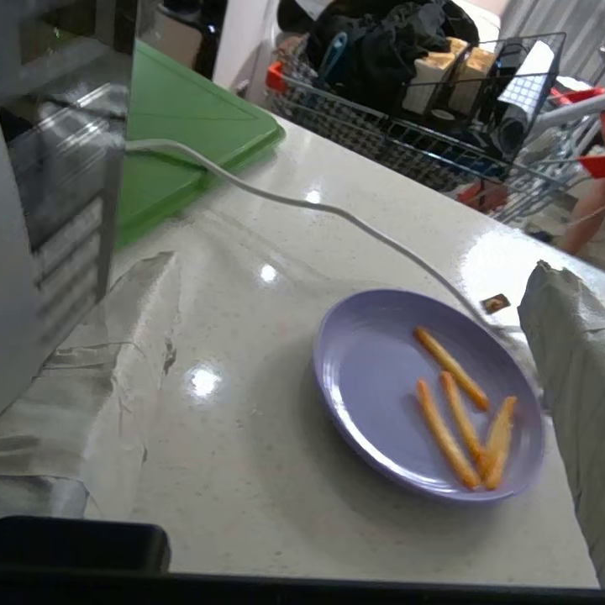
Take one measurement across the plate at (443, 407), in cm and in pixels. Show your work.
True span ≈ 19.9 cm
Opposite edges: (321, 326), (537, 470)
Span in the image = √((537 - 321)² + (470 - 326)²) = 260 px
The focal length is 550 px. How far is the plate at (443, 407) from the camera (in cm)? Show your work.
Distance = focal length × true span / span in the image = 550 × 19.9 / 260 = 42.1 cm
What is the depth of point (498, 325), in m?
0.54
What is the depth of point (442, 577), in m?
0.35
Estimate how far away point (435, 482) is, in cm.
38.9
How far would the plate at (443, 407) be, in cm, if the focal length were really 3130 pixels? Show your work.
Distance = focal length × true span / span in the image = 3130 × 19.9 / 260 = 239.6 cm
